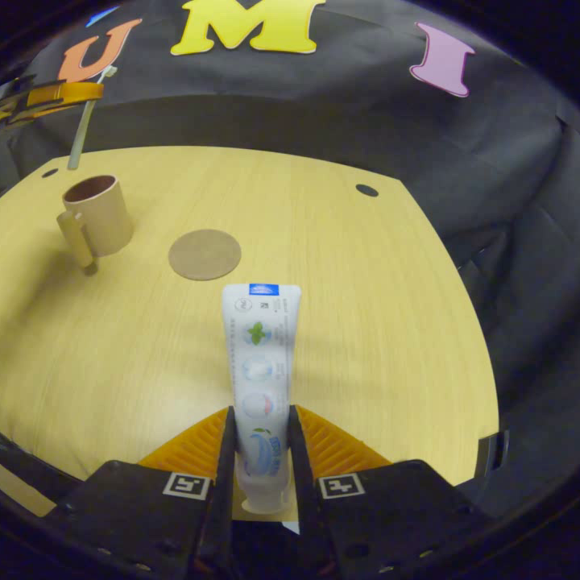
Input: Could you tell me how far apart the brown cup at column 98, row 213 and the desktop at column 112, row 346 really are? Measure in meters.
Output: About 0.177 m.
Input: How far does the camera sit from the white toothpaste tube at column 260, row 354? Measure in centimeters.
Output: About 11.9 cm.
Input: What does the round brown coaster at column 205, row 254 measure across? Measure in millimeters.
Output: About 96 mm.
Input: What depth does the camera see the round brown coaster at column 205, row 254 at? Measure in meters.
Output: About 0.320 m.
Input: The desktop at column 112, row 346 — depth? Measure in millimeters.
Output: About 232 mm.
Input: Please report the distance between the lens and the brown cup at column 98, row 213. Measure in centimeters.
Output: About 24.7 cm.
